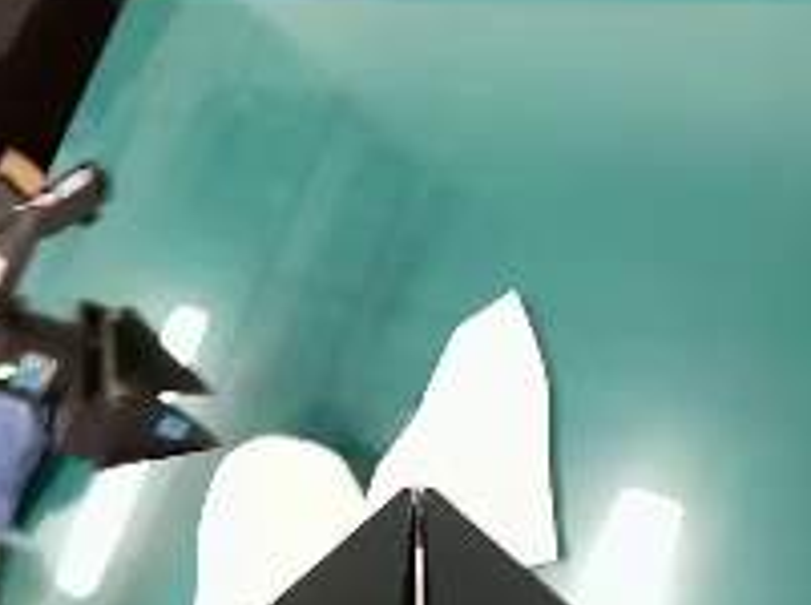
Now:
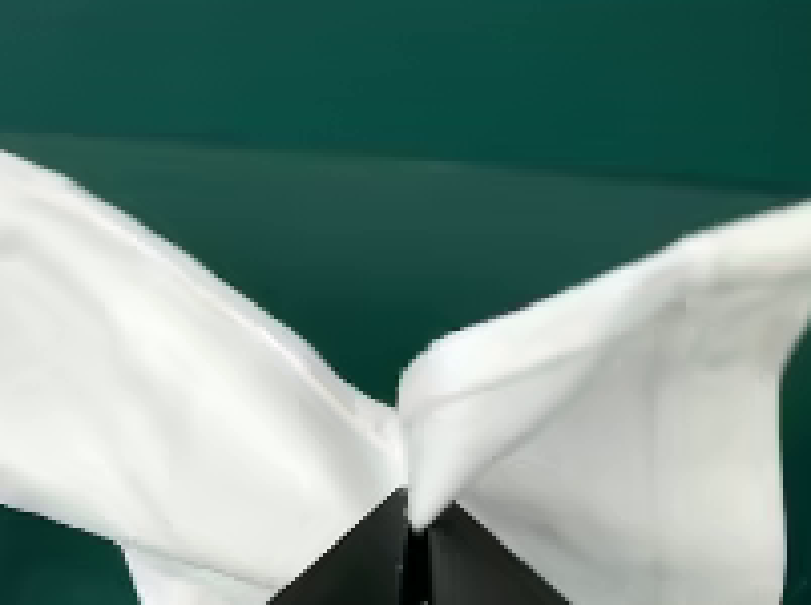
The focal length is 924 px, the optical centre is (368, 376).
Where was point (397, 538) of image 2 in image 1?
on the gripper
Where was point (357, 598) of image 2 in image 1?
on the gripper
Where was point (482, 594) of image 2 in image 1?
on the gripper
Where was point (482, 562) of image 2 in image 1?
on the gripper
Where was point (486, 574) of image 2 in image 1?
on the gripper
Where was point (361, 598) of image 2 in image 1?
on the gripper
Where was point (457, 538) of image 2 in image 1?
on the gripper
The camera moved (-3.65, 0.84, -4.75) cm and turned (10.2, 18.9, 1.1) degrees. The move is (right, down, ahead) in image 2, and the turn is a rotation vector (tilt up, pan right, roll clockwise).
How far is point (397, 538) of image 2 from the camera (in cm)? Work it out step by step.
Same point in image 1: it moves with the camera, so can't triangulate
Depth by eye ≈ 14.2 cm
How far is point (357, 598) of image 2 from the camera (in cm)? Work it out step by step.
Same point in image 1: it moves with the camera, so can't triangulate
Depth by eye ≈ 11.9 cm
